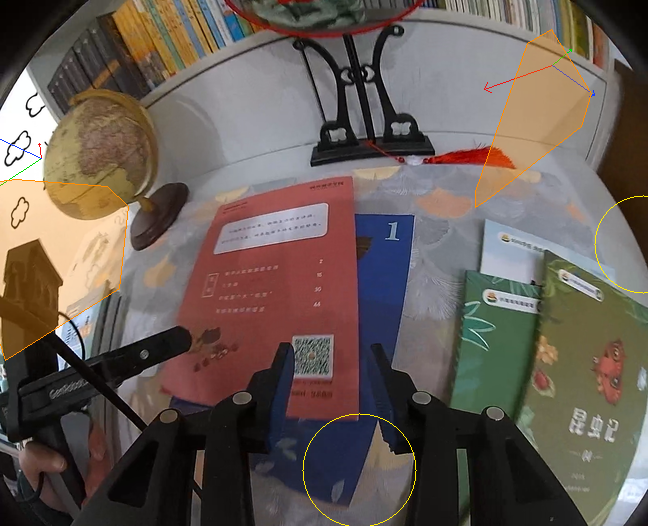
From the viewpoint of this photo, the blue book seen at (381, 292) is 174 mm away.
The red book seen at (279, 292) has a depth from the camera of 190 mm.
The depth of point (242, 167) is 337 mm.
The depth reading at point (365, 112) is 229 mm.
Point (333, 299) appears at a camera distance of 176 mm.
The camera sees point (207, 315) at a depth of 196 mm.
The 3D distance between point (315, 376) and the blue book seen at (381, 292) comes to 74 mm.
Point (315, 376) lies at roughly 152 mm from the camera.
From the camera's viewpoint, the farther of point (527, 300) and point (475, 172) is point (475, 172).
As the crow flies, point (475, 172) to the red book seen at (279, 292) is 244 mm.
